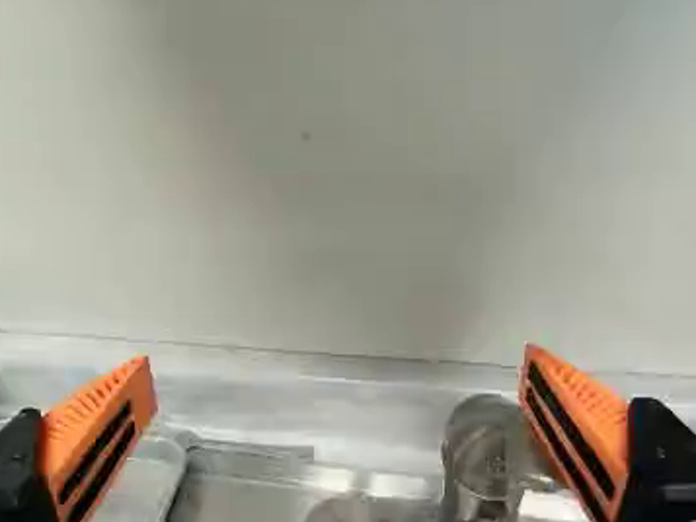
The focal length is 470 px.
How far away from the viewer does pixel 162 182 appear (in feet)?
0.969

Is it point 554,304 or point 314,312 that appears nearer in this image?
point 554,304

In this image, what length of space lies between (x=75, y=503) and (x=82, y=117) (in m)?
0.225

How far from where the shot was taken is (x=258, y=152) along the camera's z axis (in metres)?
0.270

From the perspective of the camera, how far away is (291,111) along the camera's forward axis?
250 mm

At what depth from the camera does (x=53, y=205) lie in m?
0.324

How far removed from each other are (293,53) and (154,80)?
8.0 cm

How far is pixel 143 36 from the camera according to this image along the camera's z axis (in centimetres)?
23.2

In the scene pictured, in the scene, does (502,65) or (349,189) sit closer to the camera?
(502,65)

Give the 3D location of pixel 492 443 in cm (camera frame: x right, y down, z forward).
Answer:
(7.0, 8.9, 23.0)

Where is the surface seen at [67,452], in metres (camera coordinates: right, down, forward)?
(-0.076, 0.052, 0.123)

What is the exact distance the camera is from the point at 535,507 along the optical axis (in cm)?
38.2

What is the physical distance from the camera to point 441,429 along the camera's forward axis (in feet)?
1.310

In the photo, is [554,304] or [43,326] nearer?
[554,304]

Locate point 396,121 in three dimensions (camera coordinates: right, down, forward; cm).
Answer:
(2.5, -7.3, 24.6)

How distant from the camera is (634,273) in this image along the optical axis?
294mm

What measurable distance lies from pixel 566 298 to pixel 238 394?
0.280 m

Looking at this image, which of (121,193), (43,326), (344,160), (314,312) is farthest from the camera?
(43,326)

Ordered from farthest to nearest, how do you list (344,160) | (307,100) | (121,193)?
(121,193)
(344,160)
(307,100)

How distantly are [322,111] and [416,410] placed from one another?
10.18 inches

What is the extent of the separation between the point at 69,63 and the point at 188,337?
0.245 meters

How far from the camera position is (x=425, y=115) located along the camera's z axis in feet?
0.791

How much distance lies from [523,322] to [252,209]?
0.206m
